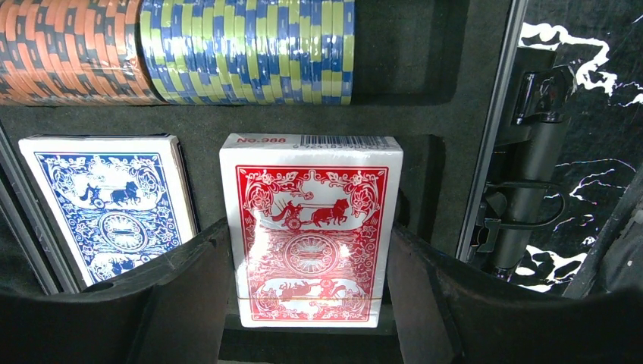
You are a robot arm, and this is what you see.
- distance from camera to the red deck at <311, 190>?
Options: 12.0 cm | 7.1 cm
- 12.0 cm
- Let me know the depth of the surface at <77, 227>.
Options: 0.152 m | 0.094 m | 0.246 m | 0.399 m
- 0.152 m
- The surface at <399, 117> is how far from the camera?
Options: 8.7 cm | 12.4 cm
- 12.4 cm
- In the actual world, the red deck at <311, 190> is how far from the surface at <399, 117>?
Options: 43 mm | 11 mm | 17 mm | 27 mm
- 43 mm
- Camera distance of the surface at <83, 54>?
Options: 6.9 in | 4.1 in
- 4.1 in
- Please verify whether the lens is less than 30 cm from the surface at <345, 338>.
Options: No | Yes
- Yes
